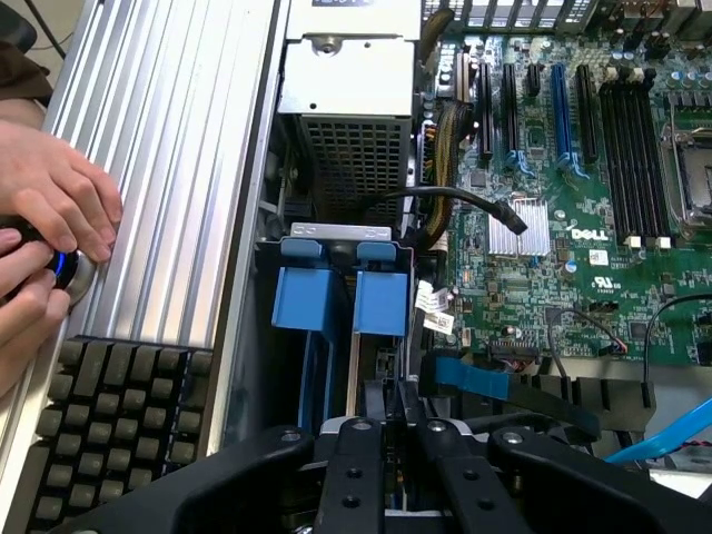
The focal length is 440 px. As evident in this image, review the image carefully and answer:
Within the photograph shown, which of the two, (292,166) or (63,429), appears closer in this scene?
(292,166)

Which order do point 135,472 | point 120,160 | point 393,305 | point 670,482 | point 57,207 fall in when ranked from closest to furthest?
point 393,305 < point 670,482 < point 135,472 < point 57,207 < point 120,160

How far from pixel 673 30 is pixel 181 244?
0.453 metres

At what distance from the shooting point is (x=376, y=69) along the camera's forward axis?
8.08 inches

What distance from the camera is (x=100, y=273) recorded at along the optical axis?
365mm

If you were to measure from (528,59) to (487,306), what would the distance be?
8.85 inches

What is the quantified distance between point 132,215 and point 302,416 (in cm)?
27.8

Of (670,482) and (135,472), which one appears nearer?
(670,482)

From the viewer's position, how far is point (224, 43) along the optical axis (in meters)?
0.432

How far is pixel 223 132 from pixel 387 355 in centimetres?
30.6

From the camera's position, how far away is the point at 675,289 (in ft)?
1.006

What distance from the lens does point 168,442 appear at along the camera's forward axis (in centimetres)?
28.5

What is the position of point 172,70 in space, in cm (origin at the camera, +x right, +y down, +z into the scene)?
(-17.9, -19.7, 42.6)

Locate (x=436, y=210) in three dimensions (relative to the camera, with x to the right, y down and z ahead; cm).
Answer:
(4.8, -3.6, 25.9)

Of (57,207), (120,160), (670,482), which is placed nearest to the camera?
(670,482)

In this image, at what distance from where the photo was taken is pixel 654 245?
30.5 cm

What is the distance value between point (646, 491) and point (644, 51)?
1.357 feet

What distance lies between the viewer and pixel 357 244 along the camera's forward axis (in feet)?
0.627

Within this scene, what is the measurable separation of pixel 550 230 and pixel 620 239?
0.050 metres

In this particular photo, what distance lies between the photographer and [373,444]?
3.93 inches

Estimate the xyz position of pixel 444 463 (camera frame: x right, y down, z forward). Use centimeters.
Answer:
(1.8, 3.9, 8.9)

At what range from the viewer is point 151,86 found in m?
0.422

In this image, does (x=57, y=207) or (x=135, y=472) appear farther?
(x=57, y=207)
